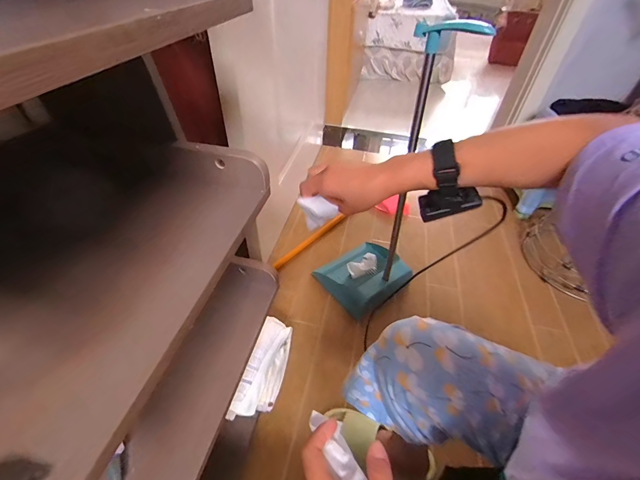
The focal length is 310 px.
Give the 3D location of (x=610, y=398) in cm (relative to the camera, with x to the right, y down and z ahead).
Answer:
(20.2, 11.0, 21.6)

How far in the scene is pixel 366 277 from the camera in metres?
0.943

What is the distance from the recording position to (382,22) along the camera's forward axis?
1996 millimetres

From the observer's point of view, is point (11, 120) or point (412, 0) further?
point (412, 0)

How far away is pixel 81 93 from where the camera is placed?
0.454 m

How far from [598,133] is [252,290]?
53.5cm

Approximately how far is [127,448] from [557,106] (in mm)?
1461

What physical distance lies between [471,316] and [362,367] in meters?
0.640

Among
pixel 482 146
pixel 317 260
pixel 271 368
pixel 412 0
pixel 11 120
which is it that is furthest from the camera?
pixel 412 0

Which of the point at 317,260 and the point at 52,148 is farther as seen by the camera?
the point at 317,260

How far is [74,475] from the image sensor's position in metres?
0.216

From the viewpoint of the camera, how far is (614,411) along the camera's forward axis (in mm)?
214

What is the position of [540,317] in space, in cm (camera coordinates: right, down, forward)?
(64.3, 22.6, 90.5)

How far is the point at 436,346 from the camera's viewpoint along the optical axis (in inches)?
13.90

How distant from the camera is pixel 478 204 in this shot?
374mm

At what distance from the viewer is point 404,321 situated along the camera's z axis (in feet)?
1.279

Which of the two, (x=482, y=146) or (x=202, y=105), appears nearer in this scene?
(x=482, y=146)

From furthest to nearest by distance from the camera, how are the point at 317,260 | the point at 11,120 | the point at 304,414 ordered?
1. the point at 317,260
2. the point at 304,414
3. the point at 11,120

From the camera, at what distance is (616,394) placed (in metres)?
0.213

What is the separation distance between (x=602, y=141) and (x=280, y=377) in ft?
2.138

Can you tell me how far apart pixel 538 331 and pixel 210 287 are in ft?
3.087

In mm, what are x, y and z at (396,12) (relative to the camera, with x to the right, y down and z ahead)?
(503, -1495, 2043)

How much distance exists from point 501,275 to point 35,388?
1.113m
